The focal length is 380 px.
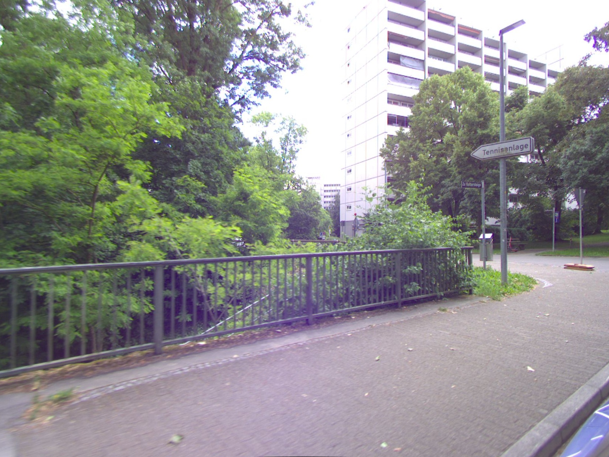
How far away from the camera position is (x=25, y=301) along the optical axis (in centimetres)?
1037

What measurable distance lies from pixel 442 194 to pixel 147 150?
23105 mm

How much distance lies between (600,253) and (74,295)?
83.7 feet

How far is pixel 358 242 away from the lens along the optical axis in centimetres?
822

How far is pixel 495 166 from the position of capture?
1159 inches

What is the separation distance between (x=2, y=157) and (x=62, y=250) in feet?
9.23

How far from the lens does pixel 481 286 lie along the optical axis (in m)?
8.28

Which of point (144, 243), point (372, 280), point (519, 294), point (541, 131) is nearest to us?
point (144, 243)

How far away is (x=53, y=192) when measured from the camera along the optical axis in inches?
424

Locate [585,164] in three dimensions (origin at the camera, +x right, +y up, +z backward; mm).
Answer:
(17405, 3785, -23352)

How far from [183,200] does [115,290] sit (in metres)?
4.36

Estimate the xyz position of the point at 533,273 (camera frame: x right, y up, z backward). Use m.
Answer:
(6.67, -1.26, -11.02)

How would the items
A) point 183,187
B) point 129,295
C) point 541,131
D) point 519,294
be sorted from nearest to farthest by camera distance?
point 519,294
point 129,295
point 183,187
point 541,131

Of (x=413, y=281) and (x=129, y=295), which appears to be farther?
(x=129, y=295)

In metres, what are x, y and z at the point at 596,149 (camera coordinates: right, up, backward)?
(18.59, 4.83, -24.07)

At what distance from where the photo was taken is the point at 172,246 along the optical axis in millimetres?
5155

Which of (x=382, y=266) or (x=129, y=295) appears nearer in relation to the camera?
(x=382, y=266)

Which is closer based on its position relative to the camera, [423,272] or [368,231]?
[423,272]

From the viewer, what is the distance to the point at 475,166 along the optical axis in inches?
1123

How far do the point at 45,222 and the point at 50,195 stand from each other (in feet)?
2.52

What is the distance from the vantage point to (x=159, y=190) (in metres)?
13.9

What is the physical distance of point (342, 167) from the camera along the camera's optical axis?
5822 cm

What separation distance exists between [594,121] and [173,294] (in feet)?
94.0
